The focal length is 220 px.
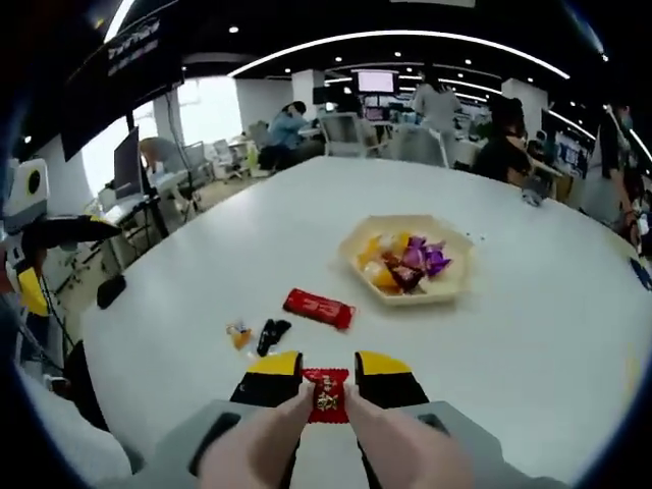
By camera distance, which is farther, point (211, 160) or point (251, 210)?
point (211, 160)

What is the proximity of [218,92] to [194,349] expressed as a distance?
5806mm

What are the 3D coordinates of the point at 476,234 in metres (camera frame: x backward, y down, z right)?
(-0.364, -0.035, 0.297)

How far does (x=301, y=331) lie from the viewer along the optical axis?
233 mm

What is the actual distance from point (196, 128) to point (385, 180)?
5.011 metres

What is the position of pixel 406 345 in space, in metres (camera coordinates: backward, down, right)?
(-0.205, 0.100, 0.083)

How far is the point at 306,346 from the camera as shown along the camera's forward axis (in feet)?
0.709

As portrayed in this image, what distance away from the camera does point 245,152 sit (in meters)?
3.829

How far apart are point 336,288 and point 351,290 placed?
0.81 inches

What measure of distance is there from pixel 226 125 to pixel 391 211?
549.0 cm

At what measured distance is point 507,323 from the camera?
197 mm

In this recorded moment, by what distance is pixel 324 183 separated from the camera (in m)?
0.650

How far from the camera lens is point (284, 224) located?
0.448 meters

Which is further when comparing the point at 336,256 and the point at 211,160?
the point at 211,160

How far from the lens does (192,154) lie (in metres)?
2.174

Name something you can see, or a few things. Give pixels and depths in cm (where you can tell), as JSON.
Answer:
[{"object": "tabletop", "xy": [530, 326]}, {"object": "tray", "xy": [448, 288]}, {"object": "red candy", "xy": [326, 393], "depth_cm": 9.2}]

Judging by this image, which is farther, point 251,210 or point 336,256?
point 251,210

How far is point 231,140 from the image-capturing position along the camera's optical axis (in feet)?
13.117
